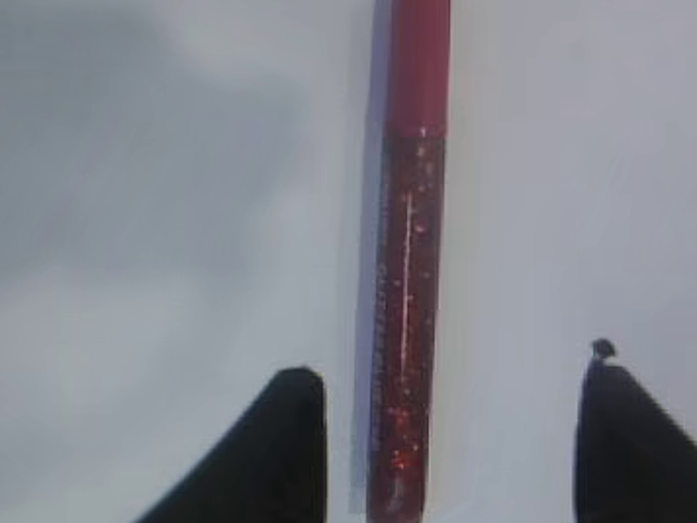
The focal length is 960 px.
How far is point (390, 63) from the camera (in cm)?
20.3
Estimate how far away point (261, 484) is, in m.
0.089
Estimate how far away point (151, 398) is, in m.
0.216
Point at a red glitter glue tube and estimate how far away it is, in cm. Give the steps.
Position in the image: (406, 308)
Edge pixels: (380, 254), (438, 258)
Size in the image = sqrt((438 - 380)^2 + (258 - 254)^2) = 58 px
Actual size: about 1.3 cm
Distance from the camera = focal length * actual size / size in the image = 960 * 1.3 / 58 = 21.5 cm
